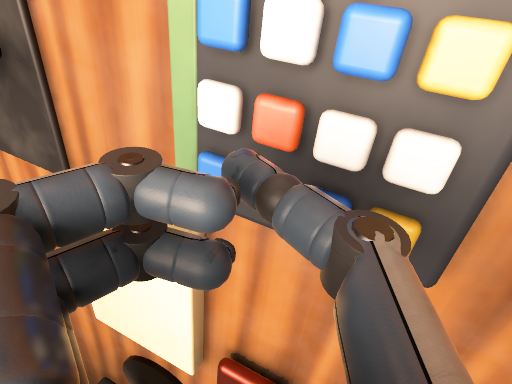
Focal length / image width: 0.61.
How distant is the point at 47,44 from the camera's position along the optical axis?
0.261 metres

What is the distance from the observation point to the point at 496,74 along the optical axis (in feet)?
0.387

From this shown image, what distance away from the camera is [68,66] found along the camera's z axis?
0.861 feet

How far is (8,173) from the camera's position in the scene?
15.73 inches

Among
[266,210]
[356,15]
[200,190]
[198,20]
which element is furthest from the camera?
[198,20]

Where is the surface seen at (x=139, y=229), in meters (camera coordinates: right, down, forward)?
(-0.035, 0.011, 0.096)

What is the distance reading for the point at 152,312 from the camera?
34.9cm

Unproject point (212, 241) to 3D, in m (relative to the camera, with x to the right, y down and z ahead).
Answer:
(-0.013, 0.015, 0.097)

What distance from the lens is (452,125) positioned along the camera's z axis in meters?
0.139

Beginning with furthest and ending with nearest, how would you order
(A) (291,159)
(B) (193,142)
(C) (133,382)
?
(C) (133,382) → (B) (193,142) → (A) (291,159)

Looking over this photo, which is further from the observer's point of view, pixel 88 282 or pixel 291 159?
pixel 291 159

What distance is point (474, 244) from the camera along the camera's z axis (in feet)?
0.603

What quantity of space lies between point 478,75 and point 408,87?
2.6cm

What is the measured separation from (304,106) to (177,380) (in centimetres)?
46.2

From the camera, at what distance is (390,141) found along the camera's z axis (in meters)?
0.154

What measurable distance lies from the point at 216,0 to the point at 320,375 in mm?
321

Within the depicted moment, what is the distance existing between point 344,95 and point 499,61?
0.059m

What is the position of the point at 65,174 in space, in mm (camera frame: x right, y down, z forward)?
(-45, -4, 75)

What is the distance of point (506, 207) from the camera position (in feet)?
0.549

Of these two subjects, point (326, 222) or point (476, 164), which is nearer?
point (326, 222)

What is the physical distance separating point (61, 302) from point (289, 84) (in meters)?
0.134

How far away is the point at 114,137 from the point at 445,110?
0.818 feet
